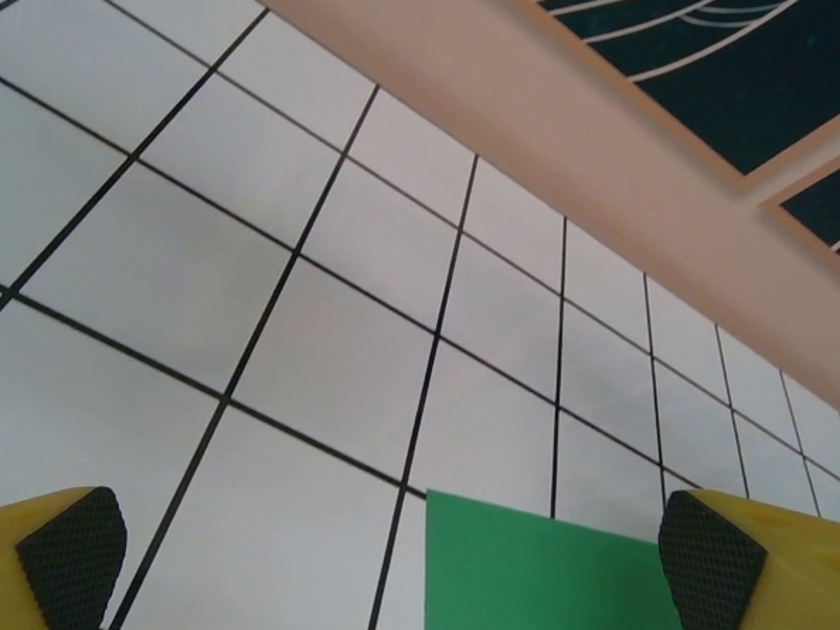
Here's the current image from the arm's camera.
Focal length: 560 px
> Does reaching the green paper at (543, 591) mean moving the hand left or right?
Right
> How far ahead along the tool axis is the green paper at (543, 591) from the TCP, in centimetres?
Around 13.2 centimetres
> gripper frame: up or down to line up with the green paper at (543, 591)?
Down
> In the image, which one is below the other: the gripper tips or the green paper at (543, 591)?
The green paper at (543, 591)
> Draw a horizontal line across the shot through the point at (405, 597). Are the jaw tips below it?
No
